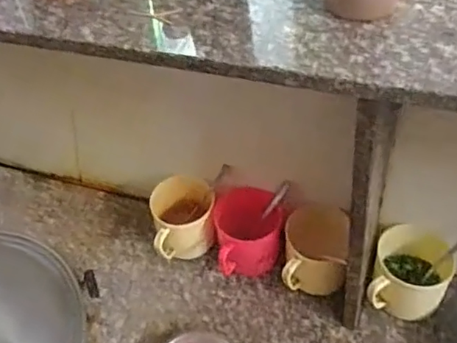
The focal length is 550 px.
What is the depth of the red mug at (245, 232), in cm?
81.7
